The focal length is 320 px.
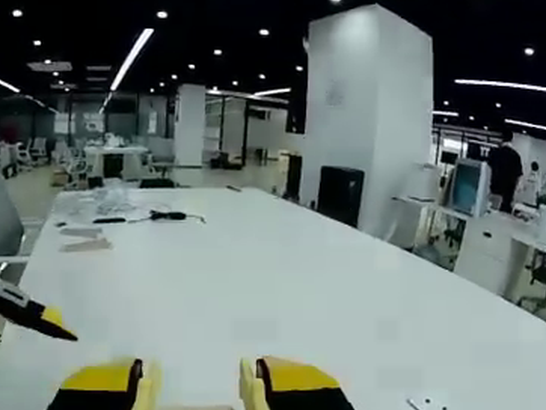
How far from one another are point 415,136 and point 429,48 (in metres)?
1.089

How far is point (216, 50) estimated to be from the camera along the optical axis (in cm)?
508.5

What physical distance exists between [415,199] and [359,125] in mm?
878

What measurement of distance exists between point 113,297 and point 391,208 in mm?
2894

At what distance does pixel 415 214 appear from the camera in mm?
3248

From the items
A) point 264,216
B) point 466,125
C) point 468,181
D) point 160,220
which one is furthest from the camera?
point 466,125

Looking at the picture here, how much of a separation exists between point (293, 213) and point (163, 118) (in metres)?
5.346

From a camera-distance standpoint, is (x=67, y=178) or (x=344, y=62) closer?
(x=344, y=62)

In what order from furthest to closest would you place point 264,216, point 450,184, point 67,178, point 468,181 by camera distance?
1. point 67,178
2. point 450,184
3. point 468,181
4. point 264,216

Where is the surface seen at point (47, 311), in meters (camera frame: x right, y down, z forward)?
(-0.243, 0.118, 0.272)

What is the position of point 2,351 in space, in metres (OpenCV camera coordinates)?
(-0.404, 0.229, 0.319)

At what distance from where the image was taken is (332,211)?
2.948 meters

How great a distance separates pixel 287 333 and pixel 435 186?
2418 mm

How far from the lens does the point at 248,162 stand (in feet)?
18.997

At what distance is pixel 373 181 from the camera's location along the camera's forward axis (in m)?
2.852

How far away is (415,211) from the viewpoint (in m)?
3.240

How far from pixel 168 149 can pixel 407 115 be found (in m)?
4.705

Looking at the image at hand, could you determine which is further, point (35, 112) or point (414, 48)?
point (35, 112)

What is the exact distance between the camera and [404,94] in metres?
2.900

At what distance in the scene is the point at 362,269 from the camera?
90.2 centimetres

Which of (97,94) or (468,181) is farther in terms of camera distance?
(97,94)

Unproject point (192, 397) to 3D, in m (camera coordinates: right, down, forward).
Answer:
(-0.096, 0.256, 0.359)

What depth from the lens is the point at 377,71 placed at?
105.10 inches
